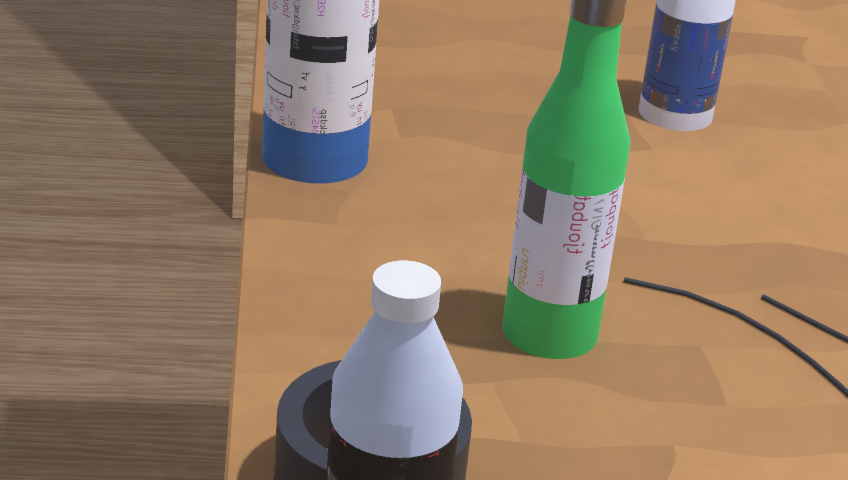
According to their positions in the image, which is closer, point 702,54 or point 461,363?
point 461,363

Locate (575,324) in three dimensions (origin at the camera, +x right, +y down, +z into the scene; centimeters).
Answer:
(9.1, 5.1, 99.7)

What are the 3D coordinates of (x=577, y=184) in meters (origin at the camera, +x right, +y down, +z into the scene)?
(0.087, -0.031, 0.944)

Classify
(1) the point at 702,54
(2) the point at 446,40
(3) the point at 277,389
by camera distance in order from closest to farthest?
1. (3) the point at 277,389
2. (1) the point at 702,54
3. (2) the point at 446,40

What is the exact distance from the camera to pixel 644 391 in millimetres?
988

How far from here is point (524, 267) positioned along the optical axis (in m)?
0.987

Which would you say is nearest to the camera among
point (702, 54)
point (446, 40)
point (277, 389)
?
point (277, 389)

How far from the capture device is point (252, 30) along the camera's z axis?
2.336 metres

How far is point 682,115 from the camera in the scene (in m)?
1.267

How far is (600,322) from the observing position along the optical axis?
1.021 metres

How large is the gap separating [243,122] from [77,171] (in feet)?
1.089

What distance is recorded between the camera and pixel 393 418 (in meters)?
0.733

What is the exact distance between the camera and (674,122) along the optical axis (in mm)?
1270

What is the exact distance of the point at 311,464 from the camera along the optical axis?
2.743ft

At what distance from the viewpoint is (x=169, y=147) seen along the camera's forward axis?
267.1 centimetres

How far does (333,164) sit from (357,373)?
436 millimetres

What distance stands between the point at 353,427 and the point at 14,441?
138.0cm

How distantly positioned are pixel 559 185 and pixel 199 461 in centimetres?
117.5

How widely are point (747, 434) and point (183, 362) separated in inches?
52.42

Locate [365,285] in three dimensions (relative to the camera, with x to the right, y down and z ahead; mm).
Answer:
(-37, 29, 1060)

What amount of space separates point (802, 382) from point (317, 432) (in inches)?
12.03

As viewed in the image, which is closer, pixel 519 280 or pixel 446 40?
pixel 519 280
